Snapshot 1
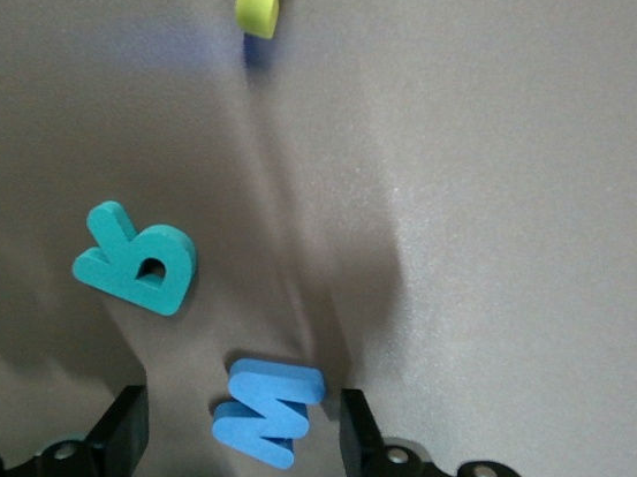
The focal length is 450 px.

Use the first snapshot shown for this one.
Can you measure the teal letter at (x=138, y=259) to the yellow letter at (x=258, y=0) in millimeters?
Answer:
76 mm.
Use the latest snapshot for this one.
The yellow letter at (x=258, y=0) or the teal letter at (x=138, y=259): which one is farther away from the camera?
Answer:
The teal letter.
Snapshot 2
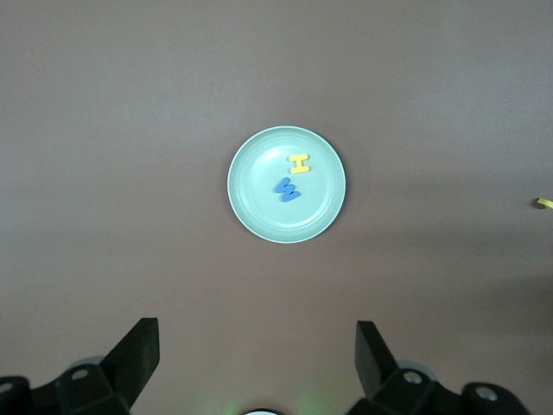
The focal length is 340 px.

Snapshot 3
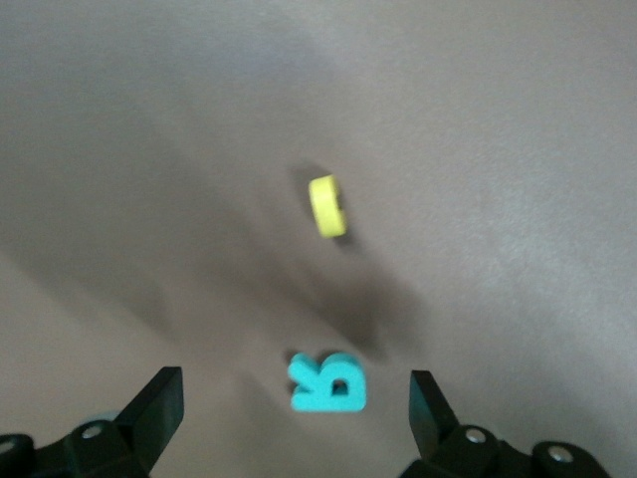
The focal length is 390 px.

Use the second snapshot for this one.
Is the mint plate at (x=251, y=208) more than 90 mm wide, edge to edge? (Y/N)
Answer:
Y.
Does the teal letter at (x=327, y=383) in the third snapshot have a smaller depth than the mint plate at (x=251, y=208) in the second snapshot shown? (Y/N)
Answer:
Y.
